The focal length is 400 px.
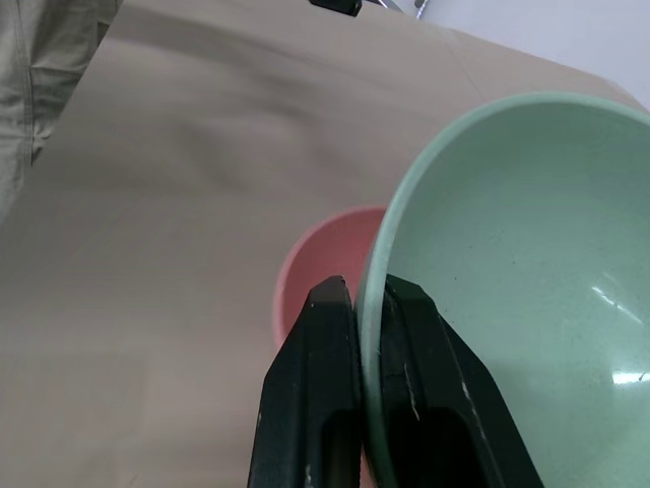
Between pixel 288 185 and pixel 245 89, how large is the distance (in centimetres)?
11.5

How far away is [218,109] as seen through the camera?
30.4 centimetres

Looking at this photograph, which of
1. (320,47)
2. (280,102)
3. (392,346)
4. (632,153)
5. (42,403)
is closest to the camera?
(392,346)

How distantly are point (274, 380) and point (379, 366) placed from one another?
0.019 m

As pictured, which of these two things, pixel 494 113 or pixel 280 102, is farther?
pixel 280 102

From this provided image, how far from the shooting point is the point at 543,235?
12.9cm

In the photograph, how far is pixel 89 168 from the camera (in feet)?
0.760

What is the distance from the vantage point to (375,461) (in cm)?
6.4

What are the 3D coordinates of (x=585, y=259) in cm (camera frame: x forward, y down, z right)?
(13.3, 0.5, 8.9)

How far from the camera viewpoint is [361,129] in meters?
0.347

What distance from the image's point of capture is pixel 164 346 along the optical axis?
0.581ft

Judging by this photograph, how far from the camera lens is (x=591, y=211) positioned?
0.423 ft

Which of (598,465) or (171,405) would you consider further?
(171,405)

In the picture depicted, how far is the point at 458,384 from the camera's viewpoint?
6.1cm

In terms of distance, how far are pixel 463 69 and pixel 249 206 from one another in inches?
17.05

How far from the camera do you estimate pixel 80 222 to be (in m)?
0.207

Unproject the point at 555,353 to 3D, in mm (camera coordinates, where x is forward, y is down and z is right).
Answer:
(129, 36, 77)

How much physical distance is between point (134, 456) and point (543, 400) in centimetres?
14.5

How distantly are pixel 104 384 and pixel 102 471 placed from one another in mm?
32

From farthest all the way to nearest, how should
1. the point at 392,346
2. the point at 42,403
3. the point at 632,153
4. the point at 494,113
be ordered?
the point at 42,403, the point at 632,153, the point at 494,113, the point at 392,346

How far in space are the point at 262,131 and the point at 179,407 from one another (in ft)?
0.674

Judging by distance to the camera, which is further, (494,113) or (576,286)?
(576,286)

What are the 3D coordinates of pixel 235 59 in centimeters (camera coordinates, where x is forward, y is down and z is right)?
(35.9, -16.6, -7.6)
